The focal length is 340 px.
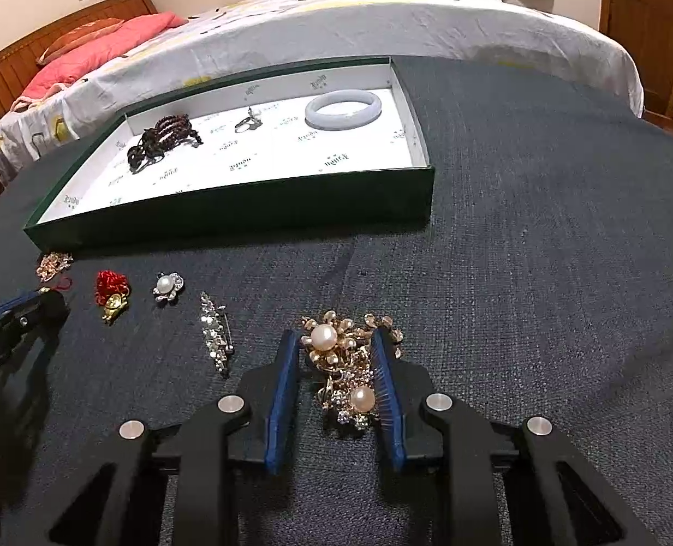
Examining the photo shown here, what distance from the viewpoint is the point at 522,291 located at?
142 mm

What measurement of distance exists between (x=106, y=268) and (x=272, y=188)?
0.455 ft

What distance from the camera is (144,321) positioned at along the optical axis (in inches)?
6.37

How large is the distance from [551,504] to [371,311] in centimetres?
11.2

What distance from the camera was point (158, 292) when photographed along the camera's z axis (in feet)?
0.553

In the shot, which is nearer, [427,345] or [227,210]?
[427,345]

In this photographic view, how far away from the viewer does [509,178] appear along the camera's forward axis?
19.5cm

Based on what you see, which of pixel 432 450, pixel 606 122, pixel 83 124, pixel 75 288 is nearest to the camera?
pixel 432 450

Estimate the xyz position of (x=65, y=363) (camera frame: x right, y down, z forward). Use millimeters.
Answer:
(-164, 57, 149)

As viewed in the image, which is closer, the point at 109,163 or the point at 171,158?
the point at 171,158

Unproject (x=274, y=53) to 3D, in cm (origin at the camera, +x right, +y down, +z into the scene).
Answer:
(-10.7, -37.8, 48.3)

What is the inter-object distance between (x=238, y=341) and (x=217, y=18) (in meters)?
1.227

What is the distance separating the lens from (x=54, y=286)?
0.631 feet

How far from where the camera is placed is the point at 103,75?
565mm

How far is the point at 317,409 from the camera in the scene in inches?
4.86

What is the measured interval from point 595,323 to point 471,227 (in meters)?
0.085

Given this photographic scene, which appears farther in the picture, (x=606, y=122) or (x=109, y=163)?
(x=109, y=163)

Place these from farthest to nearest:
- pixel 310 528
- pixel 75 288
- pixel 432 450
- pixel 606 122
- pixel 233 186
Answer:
pixel 606 122, pixel 75 288, pixel 233 186, pixel 310 528, pixel 432 450

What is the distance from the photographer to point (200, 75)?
20.78 inches

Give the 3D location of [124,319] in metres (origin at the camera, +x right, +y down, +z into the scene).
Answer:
(-0.122, 0.028, 0.164)

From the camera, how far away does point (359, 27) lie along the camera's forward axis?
431 mm

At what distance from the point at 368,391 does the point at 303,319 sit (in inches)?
1.89

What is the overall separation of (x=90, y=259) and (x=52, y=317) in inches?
2.28
